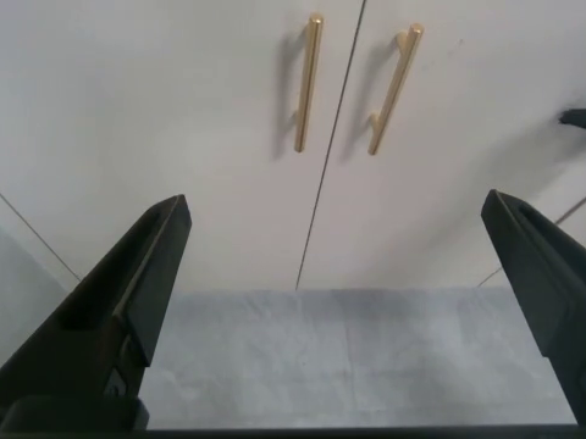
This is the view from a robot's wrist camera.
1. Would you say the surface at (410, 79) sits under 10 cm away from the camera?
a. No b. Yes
a.
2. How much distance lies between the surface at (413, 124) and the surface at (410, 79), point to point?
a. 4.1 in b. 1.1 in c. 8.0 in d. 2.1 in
d.
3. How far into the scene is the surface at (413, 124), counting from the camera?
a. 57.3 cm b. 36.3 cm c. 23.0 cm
b.
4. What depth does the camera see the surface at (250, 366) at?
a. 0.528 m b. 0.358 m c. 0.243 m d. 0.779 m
d.
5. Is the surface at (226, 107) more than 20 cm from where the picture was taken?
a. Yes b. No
a.
